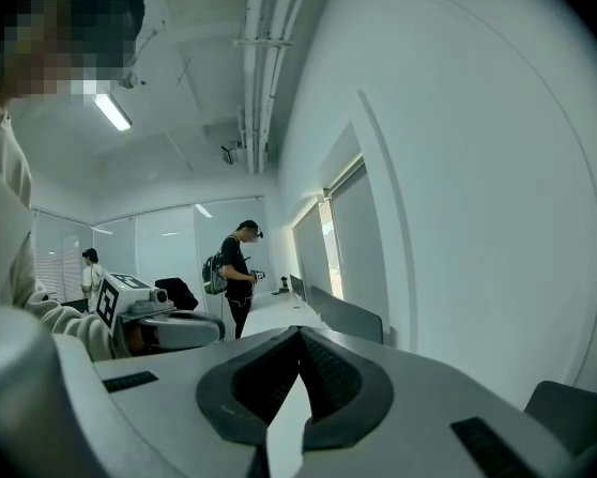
- the point at x=253, y=121 depth estimate: 1.58 metres
- d(the backpack at pixel x=214, y=276, the point at x=253, y=121): 1.74 metres
- straight-line distance the point at x=150, y=220 to the point at x=243, y=179: 1.70 metres
- distance to the point at x=172, y=124 minus distance to the backpack at pixel x=214, y=276: 0.45 metres
- the point at x=368, y=304 → the point at x=172, y=124 length: 3.47 metres
- more distant of the point at x=256, y=265 / the point at x=430, y=165: the point at x=256, y=265
- the point at x=243, y=179 range from camera: 2.53 metres
- the point at x=368, y=304 range from camera: 0.90 metres
